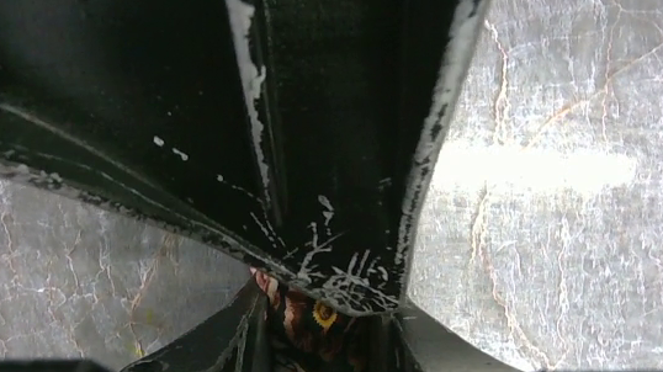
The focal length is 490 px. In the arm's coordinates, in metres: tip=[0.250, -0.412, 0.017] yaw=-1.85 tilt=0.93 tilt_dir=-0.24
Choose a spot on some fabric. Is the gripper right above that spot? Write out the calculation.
Fabric: at (317, 344)
Spot straight below the gripper: (323, 276)
Offset right in the image ≈ -0.001 m
Offset up in the image ≈ -0.016 m
Image right, in the arm's axes = (cos(yaw), sin(yaw)) = (cos(-1.85), sin(-1.85)) = (-0.276, -0.961)
Image up, in the arm's axes = (-sin(yaw), cos(yaw)) = (0.961, -0.276)
Move = offset right × image right + offset up × image up = -0.001 × (-0.276, -0.961) + (-0.016) × (0.961, -0.276) = (-0.015, 0.005) m
Target = tip + move = (0.250, -0.412) + (-0.015, 0.005) = (0.235, -0.407) m
Length of the move = √((-0.015)² + 0.005²) = 0.016 m
Lined up (within 0.02 m)? 0.016 < 0.02, so yes
